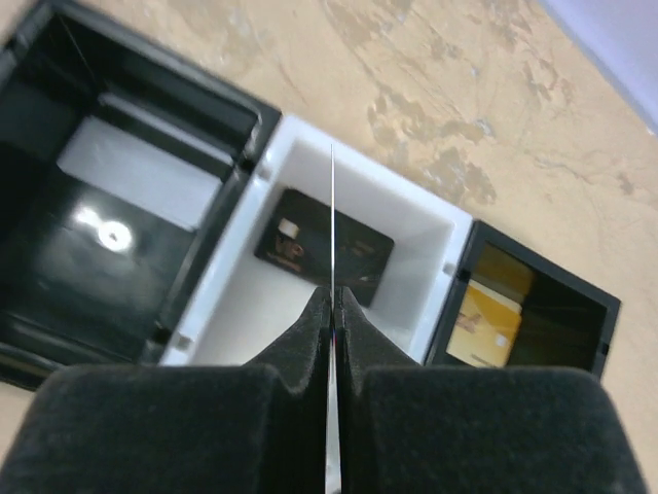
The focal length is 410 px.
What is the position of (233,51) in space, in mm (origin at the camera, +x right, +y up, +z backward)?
(-72, 141, -282)

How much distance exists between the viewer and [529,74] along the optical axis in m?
0.356

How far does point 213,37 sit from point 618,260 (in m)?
0.387

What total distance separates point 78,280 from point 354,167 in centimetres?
17.7

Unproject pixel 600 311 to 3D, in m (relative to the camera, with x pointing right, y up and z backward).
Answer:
(0.170, -0.038, -0.256)

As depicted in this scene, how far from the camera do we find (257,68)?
0.286 m

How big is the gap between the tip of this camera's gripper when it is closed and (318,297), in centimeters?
2.1

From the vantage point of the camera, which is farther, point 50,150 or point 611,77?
point 611,77

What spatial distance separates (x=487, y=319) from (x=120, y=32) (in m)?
0.297

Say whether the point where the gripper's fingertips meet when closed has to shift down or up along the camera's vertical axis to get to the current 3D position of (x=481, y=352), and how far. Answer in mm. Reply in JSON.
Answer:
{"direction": "down", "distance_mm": 60}

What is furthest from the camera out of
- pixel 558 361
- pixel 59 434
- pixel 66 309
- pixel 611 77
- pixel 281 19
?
pixel 611 77

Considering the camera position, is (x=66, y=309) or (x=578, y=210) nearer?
(x=66, y=309)

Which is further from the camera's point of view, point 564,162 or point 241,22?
point 564,162

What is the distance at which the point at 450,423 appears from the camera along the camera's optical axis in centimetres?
3.2

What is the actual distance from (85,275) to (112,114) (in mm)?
101

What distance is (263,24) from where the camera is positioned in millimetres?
291

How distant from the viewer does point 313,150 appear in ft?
0.701

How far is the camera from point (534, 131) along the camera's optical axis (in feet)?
1.151

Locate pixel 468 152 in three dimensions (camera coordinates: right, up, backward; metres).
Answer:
(0.108, 0.081, -0.329)

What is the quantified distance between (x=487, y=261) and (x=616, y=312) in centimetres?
8.7

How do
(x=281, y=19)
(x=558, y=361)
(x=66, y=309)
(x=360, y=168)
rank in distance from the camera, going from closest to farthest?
(x=360, y=168) → (x=66, y=309) → (x=558, y=361) → (x=281, y=19)

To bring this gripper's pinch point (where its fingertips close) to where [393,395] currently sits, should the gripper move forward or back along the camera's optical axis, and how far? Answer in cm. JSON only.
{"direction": "back", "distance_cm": 11.7}

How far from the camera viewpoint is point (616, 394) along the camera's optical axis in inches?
13.67

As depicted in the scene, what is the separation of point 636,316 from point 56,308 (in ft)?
1.502

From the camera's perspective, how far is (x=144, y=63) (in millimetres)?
204

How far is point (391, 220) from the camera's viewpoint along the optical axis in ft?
0.851

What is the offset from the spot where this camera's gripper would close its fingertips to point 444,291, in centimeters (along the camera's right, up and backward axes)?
(6.1, -0.6, -7.3)
